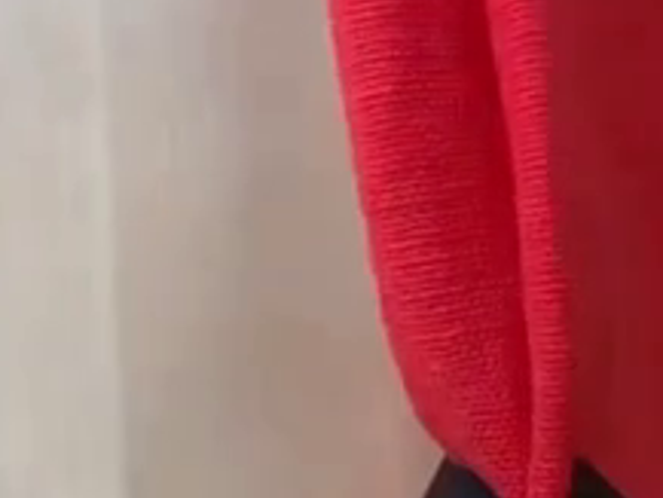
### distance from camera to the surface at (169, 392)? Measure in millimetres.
175mm.

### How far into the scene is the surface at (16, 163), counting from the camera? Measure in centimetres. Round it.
17cm.

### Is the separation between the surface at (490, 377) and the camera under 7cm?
Nope.

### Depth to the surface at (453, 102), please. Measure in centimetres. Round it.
10cm.

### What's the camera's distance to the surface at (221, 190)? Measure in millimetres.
170mm.

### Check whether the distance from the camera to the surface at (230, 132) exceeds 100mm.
Yep.

